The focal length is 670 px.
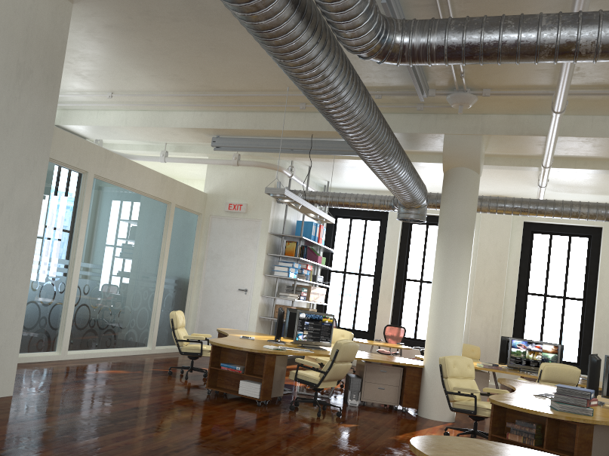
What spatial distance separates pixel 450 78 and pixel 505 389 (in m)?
4.26

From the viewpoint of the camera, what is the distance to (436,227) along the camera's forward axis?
2366 cm

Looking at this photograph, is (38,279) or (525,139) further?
(525,139)

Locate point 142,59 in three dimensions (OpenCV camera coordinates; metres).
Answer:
(-2.23, -2.32, 9.03)

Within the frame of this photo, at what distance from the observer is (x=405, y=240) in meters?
17.3

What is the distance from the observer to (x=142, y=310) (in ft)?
41.2

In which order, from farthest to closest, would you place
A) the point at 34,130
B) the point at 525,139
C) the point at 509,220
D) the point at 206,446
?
1. the point at 509,220
2. the point at 525,139
3. the point at 34,130
4. the point at 206,446

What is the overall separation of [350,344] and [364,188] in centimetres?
893

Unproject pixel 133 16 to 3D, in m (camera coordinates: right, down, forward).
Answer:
(-1.96, -2.45, 7.56)

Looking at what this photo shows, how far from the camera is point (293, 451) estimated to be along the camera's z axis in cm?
651

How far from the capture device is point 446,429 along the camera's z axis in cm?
869

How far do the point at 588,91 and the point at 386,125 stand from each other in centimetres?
251

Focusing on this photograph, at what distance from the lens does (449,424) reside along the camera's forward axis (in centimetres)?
980

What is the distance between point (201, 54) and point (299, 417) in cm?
481

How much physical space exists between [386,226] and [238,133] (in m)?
6.97

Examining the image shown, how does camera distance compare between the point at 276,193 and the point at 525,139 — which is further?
the point at 525,139

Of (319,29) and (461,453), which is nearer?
(461,453)

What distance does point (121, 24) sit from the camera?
7.82 m

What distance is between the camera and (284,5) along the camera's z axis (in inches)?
182

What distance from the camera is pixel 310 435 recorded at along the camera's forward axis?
292 inches

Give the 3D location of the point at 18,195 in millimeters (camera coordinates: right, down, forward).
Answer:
(-3002, -345, 6702)

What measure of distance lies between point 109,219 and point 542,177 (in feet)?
24.1

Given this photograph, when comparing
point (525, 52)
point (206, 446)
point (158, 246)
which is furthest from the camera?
point (158, 246)
